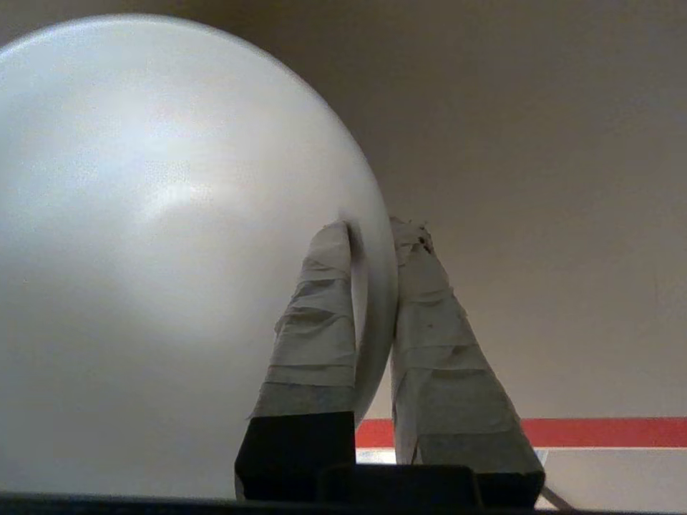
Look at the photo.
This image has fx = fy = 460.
Not the pixel distance, the real one: how far is the dish @ (114, 244) from the spot at pixel (320, 22)? No need to be exact. approx. 11 centimeters
Not the pixel distance, the real one: how far is the spot at pixel (587, 356) from the spot at pixel (549, 160)? No need to be exact. approx. 7 centimeters
Not the pixel distance, the real one: how far is the spot at pixel (6, 177) from the spot at pixel (150, 338)? No need to be exact. approx. 6 centimeters
